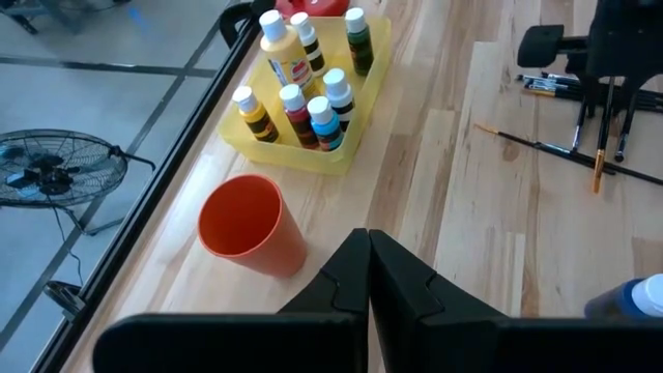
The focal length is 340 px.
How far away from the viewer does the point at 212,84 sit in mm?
606

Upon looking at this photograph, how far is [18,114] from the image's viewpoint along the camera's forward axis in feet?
7.810

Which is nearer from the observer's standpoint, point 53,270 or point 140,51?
point 53,270

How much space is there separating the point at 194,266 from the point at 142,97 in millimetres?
2126

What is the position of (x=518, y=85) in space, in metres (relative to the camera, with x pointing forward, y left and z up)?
(0.459, -0.255, 0.143)

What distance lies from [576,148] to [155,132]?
2.059 m

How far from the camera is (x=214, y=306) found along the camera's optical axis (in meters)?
0.405

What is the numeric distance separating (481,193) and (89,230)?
1.934m

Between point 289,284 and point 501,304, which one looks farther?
point 289,284

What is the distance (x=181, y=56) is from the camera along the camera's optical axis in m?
2.286

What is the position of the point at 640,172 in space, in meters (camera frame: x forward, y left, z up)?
(0.365, -0.337, 0.018)

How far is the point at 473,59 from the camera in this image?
1.647ft

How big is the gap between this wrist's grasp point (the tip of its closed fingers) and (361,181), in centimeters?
33.5

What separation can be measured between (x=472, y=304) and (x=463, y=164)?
1.273 feet

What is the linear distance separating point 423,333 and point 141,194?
544 mm

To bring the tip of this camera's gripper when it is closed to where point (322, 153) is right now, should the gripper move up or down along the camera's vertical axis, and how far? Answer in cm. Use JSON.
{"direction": "up", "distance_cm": 6.1}

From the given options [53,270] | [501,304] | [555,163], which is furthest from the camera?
[53,270]

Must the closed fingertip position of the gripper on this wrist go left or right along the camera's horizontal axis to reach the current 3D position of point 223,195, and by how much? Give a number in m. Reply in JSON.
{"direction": "left", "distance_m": 0.121}

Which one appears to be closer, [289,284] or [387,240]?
[387,240]

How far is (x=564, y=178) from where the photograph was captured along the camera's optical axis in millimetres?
381

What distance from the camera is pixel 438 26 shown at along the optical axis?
1.828 feet

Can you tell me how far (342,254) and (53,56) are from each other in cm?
365.1

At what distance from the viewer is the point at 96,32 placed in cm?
274.8

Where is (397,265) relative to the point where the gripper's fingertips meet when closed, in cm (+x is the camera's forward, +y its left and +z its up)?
(-3.3, -0.4, 0.2)

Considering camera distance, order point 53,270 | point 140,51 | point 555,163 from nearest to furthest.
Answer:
point 555,163
point 53,270
point 140,51

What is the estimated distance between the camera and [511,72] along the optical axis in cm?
47.4

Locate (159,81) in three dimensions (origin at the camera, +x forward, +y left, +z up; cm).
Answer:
(220.1, 115.3, 71.3)
